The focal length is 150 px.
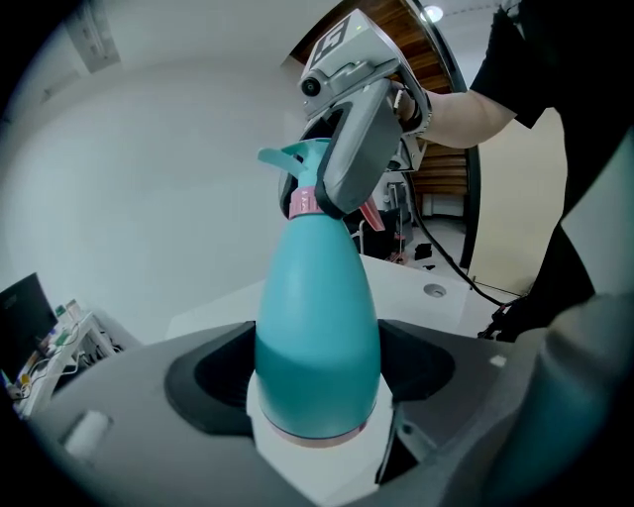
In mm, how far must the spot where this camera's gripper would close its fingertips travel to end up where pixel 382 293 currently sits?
338

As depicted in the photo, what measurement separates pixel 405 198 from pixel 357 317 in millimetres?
2889

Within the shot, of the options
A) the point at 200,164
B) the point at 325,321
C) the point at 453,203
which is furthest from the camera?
the point at 453,203

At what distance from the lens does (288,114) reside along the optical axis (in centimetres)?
107.5

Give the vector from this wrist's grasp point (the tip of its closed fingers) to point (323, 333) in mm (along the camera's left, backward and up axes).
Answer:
(5, 45, 15)

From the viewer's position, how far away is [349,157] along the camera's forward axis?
0.202ft

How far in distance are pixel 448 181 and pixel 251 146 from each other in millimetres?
3173

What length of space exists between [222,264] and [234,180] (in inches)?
25.56

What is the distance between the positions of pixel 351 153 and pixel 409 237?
2.935 m

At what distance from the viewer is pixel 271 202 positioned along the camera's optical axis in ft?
3.903

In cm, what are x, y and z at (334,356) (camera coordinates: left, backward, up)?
(-0.8, -6.2, -5.1)

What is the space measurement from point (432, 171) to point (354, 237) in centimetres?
242.3

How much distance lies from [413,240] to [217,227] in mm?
3026

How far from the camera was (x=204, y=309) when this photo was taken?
0.425 m

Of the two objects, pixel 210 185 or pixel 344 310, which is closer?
pixel 344 310

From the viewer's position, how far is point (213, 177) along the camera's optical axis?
0.881m

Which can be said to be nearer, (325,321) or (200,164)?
(325,321)

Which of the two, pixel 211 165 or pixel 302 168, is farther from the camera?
pixel 211 165

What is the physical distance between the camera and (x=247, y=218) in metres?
1.094

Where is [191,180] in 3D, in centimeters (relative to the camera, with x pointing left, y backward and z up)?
(86.6, -79.4, 48.2)

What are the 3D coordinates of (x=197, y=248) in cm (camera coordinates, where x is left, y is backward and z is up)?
(86.7, -91.5, 1.7)

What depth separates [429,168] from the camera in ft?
6.941

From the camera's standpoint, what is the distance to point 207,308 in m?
0.432

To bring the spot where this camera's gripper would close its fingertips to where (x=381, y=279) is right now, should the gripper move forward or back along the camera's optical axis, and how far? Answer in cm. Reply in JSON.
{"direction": "forward", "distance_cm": 34.0}

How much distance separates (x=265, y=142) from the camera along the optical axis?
3.403 feet

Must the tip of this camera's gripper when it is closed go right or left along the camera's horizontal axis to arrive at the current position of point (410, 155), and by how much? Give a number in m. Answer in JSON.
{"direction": "right", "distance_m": 0.089}

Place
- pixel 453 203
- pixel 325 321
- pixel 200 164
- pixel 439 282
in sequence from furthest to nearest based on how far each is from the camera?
pixel 453 203 > pixel 200 164 > pixel 439 282 > pixel 325 321
